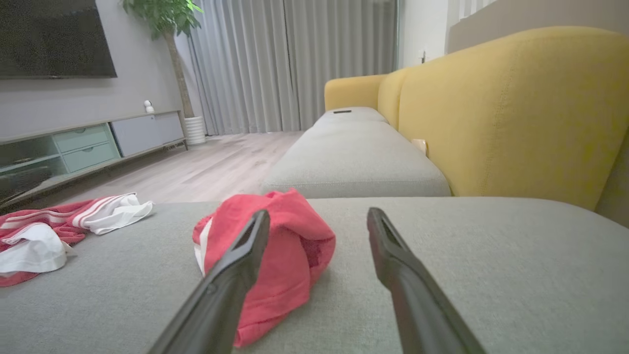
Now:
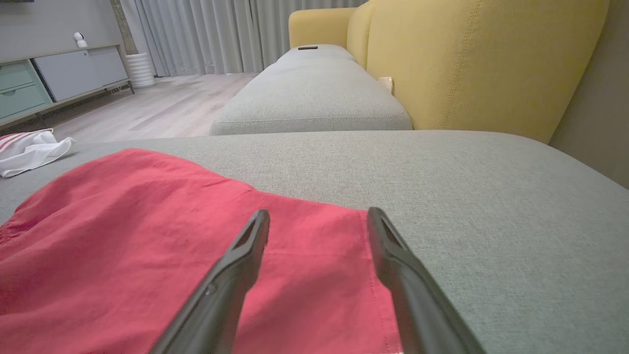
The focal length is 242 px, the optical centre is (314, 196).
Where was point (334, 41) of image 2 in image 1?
[366, 103]
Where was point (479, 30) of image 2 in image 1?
[510, 106]
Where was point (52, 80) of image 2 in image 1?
[123, 139]
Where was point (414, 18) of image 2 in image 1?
[445, 92]
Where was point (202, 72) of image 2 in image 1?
[246, 131]
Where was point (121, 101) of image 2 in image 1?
[176, 156]
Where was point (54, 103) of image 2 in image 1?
[121, 158]
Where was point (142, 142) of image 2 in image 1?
[209, 206]
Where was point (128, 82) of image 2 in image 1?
[184, 141]
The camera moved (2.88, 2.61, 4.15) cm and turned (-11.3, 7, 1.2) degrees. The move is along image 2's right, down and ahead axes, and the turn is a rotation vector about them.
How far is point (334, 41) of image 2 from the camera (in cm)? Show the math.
In image 1: (366, 103)
Lens distortion: small
Corrected for the turn = (366, 103) rotated by (11.3, -7, -1.2) degrees = (337, 44)
Disparity in x = 337 - 334 = 3 px, too small to triangulate
Depth by eye ≈ 251.9 cm
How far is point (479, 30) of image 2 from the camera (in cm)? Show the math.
In image 1: (510, 106)
Lens distortion: too large to triangulate
Depth by eye ≈ 45.7 cm
